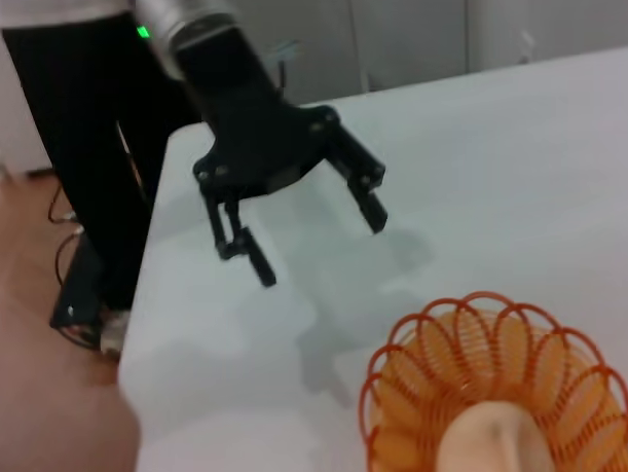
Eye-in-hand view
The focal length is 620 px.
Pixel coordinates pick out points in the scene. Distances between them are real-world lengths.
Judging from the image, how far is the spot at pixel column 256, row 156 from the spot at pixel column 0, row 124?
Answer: Around 200.8 centimetres.
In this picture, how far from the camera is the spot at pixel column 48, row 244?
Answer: Estimated at 187.5 centimetres.
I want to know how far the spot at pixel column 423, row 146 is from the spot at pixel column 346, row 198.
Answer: Just about 11.4 centimetres.
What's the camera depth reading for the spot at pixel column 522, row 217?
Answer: It's roughly 52.6 centimetres from the lens.
